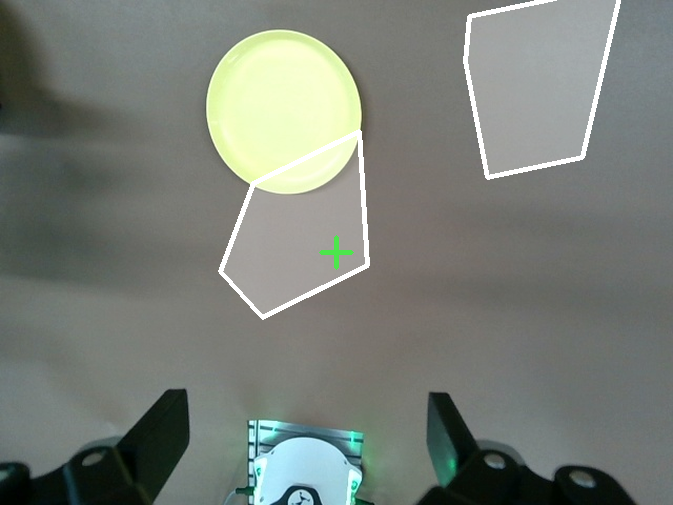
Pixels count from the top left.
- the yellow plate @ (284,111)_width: 0.186 m
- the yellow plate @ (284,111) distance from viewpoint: 0.490 m
